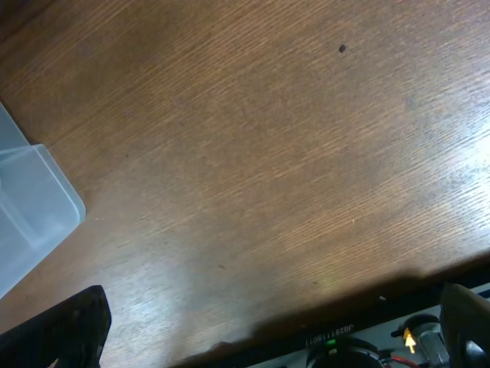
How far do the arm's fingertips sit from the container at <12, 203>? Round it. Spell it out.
Twelve inches.
